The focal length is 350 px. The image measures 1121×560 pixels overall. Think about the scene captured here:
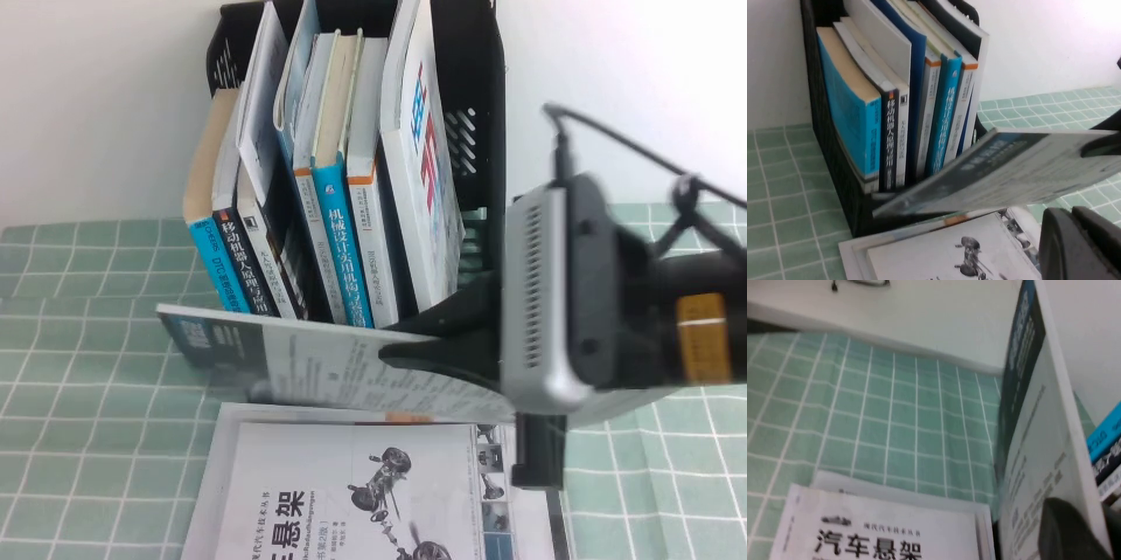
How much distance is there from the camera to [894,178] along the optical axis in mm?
456

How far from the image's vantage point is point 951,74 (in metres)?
0.390

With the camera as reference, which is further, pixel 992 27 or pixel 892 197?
pixel 992 27

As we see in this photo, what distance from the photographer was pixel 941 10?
1.468 feet

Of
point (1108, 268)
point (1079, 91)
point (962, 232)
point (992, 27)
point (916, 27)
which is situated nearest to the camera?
point (1108, 268)

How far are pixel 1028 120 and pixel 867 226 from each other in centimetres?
48.5

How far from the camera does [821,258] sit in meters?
0.471

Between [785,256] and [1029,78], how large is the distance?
655mm

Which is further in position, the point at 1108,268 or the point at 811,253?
the point at 811,253

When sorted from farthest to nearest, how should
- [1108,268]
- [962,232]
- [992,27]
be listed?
[992,27] > [962,232] > [1108,268]

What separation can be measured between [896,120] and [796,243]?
0.235 metres

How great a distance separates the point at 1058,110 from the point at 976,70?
54.3cm

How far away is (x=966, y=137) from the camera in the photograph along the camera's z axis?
504 mm

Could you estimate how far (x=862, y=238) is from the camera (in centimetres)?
49.0

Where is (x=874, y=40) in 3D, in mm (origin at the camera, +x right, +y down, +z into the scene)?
(-70, -119, 411)

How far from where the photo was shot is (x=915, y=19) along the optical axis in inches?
17.20

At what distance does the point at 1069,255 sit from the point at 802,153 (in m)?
0.589

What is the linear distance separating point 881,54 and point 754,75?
28.2 centimetres

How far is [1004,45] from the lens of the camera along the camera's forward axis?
756 mm

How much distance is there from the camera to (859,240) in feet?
1.602

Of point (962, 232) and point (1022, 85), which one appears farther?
point (1022, 85)

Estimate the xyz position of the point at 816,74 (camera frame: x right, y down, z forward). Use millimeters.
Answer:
(-173, -100, 520)

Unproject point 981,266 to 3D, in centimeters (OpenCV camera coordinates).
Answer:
(6.2, 16.6, 48.3)
